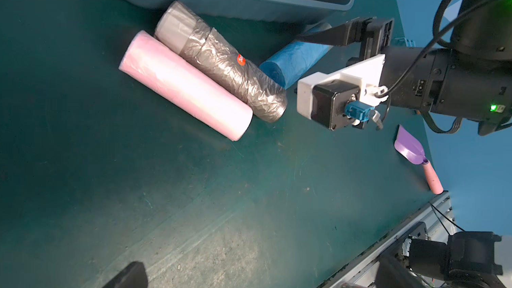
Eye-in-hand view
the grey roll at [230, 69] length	6.0 in
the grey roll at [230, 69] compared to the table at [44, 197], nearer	the table
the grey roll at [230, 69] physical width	1.5 in
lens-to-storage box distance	9.3 in
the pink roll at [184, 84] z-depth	8.2 in
